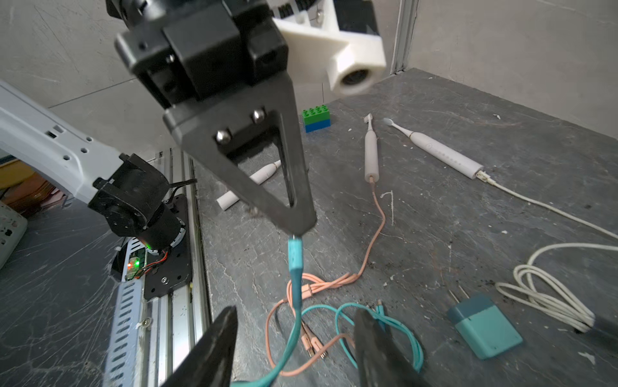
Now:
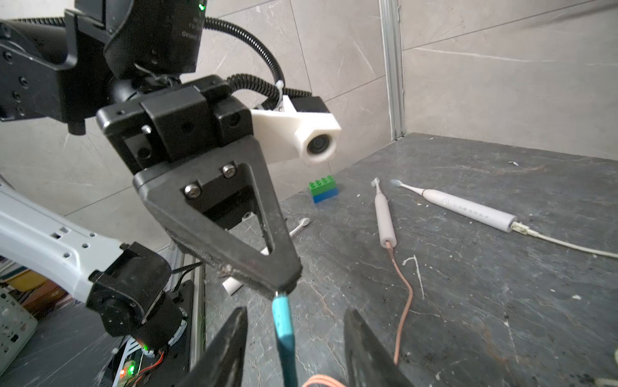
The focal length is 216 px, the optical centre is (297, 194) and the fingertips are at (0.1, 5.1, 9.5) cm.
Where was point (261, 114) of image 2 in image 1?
[295, 32]
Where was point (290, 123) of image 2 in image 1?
[328, 45]
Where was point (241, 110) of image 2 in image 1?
[279, 46]
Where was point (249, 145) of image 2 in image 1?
[282, 86]
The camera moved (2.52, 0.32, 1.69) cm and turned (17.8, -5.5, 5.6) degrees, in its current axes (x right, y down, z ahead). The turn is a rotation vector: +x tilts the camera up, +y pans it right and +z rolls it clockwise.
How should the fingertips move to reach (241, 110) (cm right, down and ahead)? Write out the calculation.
In image 1: (279, 46)
Lens distortion: small
Corrected for the turn = (279, 46) rotated by (-17.8, 5.5, -5.6) degrees = (292, 131)
Disparity in x = 292 - 241 = 51 px
Pixels from centre = 292 - 297 = -5 px
Depth = (focal length * move right - pixels from centre * move ahead) / disparity = (216 * 2.52 - (-5) * 1.69) / 51 = (544.32 - (-8.45)) / 51 = 552.77 / 51 = 10.8 cm
Right of the camera: about -2.8 cm
Down from the camera: about -3.9 cm
Offset = (right, down, depth) - fingertips = (-2.8, -3.9, 10.8) - (0.1, 5.1, 9.5) = (-2.9, -9.0, 1.3) cm
Between the fingers? no
